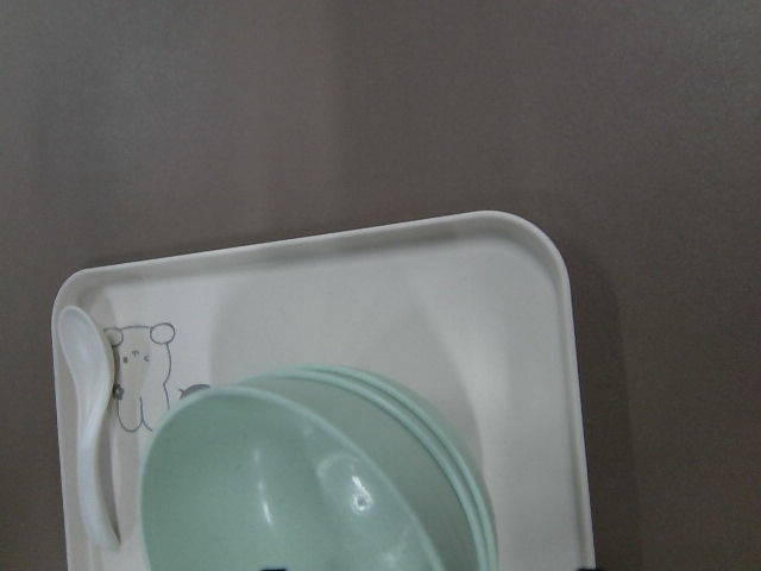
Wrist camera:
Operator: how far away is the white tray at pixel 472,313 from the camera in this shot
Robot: 24.3 cm.
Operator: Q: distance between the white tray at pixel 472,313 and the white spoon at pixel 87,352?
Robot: 22.8 cm.
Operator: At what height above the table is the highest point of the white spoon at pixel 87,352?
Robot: 2.2 cm.
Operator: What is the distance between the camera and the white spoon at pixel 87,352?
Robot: 32.2 cm.
